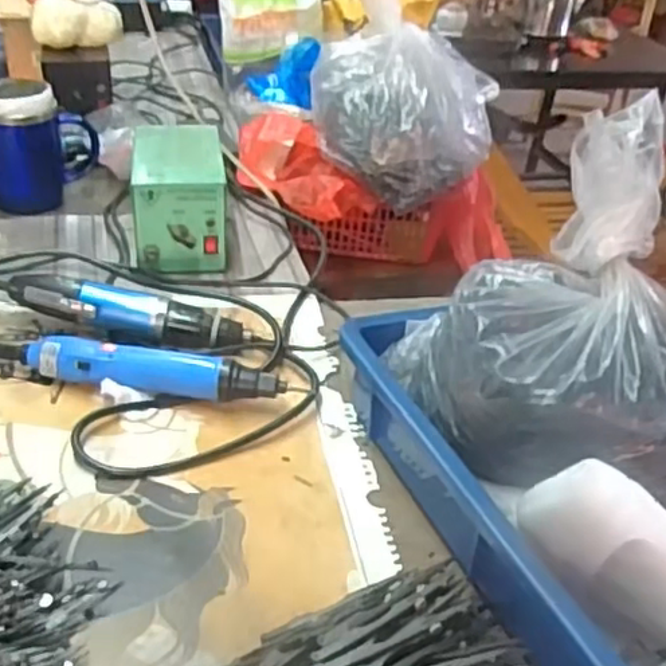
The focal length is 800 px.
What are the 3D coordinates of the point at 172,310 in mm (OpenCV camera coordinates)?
(-140, -18, 691)

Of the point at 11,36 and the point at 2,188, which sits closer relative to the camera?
the point at 2,188

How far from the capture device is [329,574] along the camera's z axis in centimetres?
51.0

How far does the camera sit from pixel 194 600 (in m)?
0.483

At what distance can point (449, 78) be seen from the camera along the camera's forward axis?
0.965 metres

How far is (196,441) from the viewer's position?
60.0 cm

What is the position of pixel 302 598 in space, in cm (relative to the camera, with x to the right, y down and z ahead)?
(-1.9, 16.6, 49.1)

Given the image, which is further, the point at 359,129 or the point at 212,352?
the point at 359,129

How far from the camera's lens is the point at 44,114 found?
2.792 feet

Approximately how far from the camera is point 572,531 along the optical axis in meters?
0.417

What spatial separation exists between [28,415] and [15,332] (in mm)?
107

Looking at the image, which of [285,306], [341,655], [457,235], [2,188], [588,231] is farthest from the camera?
[457,235]

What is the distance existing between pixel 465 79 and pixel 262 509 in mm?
643

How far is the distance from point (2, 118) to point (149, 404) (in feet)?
1.280

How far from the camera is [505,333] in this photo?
486mm

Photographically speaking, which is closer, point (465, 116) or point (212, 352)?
point (212, 352)

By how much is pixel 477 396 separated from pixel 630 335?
9.1 cm

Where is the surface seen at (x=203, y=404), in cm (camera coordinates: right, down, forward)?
(-10.5, 5.8, 63.6)

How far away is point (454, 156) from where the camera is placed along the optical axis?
975 mm

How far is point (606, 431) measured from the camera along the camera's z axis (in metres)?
0.458

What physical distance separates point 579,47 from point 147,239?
1.733 meters

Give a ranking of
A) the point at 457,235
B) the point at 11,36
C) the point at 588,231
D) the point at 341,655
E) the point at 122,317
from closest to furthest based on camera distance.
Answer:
the point at 341,655 < the point at 588,231 < the point at 122,317 < the point at 457,235 < the point at 11,36

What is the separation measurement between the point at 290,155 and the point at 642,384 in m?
0.615
